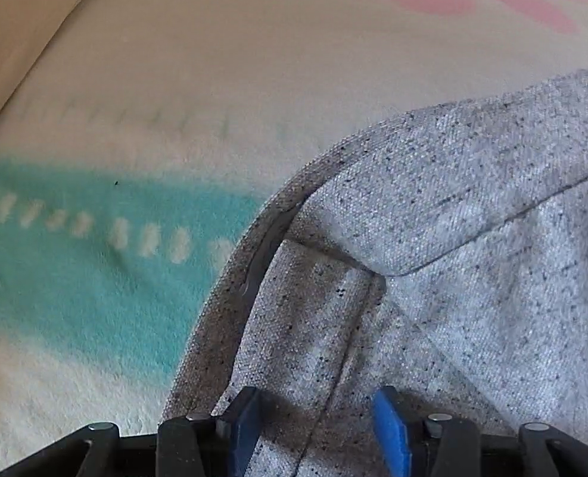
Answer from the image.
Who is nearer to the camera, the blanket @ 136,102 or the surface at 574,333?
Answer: The surface at 574,333 is closest.
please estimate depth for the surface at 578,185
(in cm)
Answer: Close to 14.2 cm.
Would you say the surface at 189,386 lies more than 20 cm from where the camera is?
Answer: Nope.
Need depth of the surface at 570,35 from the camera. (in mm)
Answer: That's 264 mm.
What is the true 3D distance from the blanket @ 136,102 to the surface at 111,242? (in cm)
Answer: Estimated: 8.8 cm.
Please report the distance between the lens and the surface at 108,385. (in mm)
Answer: 185 mm.
